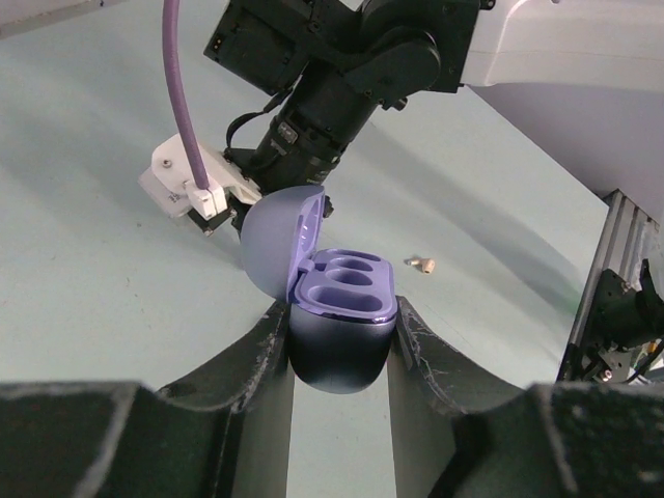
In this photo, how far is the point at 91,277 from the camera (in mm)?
389

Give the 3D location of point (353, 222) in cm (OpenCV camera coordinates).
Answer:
(2.5, -3.1, 52.2)

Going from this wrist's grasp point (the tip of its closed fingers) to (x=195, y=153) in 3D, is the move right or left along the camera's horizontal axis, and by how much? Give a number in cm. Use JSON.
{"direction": "left", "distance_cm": 8.2}

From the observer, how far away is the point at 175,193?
0.27 meters

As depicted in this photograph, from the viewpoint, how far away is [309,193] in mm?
143

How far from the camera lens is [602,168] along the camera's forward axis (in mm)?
771

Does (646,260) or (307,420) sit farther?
(646,260)

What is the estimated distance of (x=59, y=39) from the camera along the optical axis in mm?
499

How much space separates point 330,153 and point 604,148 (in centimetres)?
63.9

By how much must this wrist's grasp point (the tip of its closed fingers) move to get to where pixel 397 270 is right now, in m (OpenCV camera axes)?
(0.071, 0.005, 0.364)

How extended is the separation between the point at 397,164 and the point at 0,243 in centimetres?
43.9

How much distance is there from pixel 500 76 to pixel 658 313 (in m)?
0.40

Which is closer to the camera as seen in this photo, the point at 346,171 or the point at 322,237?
the point at 322,237

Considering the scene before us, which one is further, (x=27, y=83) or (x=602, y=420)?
(x=27, y=83)

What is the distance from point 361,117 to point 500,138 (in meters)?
0.48

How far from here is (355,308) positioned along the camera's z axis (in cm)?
11.9

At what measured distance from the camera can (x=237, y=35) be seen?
0.906 ft

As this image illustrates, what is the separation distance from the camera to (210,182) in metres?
0.26

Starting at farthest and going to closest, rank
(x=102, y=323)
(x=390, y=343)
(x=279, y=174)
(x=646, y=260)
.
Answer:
1. (x=646, y=260)
2. (x=102, y=323)
3. (x=279, y=174)
4. (x=390, y=343)

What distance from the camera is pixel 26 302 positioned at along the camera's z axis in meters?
0.36

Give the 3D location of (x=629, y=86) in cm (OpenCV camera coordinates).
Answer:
(18.5, -10.1, 26.8)

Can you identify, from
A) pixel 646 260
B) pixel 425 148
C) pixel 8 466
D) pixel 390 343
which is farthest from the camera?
pixel 425 148

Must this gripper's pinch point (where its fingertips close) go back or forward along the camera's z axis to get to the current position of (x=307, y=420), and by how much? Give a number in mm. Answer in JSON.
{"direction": "back", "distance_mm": 106}

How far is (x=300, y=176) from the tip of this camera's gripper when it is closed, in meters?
0.20

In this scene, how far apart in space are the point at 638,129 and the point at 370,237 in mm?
521

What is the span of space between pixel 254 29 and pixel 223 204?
0.357 ft

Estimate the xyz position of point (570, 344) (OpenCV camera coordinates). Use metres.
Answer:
(0.305, 0.123, 0.556)
